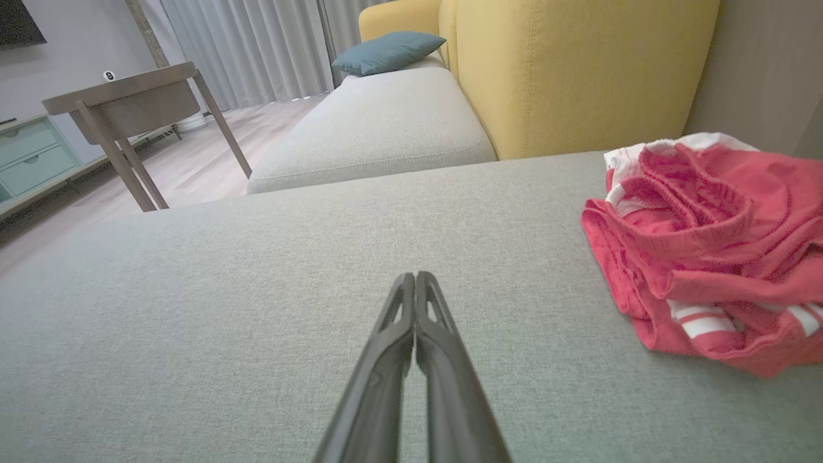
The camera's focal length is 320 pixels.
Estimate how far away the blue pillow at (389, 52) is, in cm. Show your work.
Real span ≈ 52.9 cm
Edges: (340, 69), (437, 36)
Span in pixels = √((437 − 340)² + (69 − 36)²) = 102 px
Depth = focal length × real span ÷ span in pixels = 320 × 52.9 ÷ 102 = 166.0 cm
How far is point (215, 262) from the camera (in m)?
0.34
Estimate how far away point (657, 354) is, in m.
0.19
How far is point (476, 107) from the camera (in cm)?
89.7
